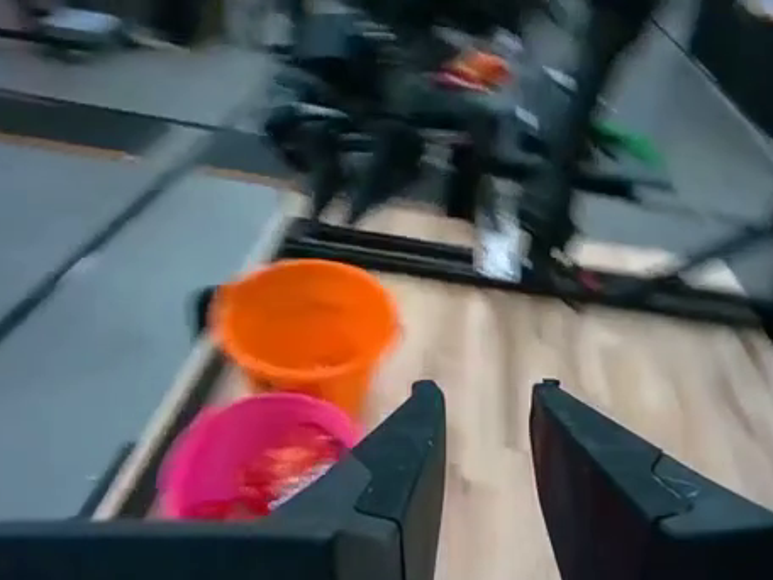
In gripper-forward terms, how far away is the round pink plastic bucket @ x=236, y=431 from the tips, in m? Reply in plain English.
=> Depth-wise, along the approach, the round pink plastic bucket @ x=236, y=431 lies in front of the fingers by 0.293 m.
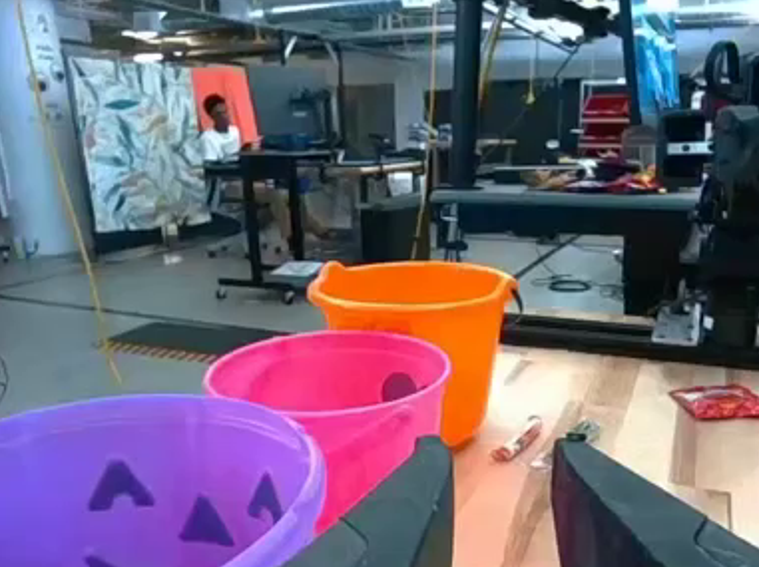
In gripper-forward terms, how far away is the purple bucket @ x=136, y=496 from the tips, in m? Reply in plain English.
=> Depth-wise, along the approach, the purple bucket @ x=136, y=496 lies in front of the fingers by 0.162 m.
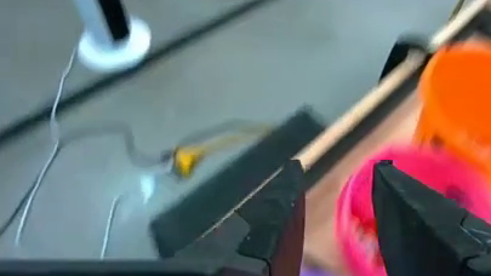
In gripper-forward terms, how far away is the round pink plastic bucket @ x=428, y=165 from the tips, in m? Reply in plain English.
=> Depth-wise, along the approach, the round pink plastic bucket @ x=428, y=165 lies in front of the fingers by 0.260 m.
